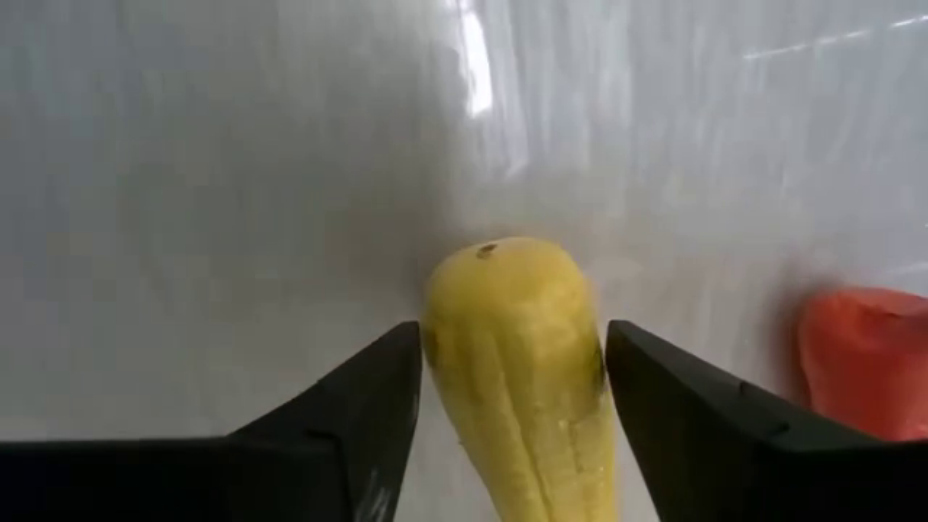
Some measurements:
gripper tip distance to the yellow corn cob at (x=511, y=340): 1.7 centimetres
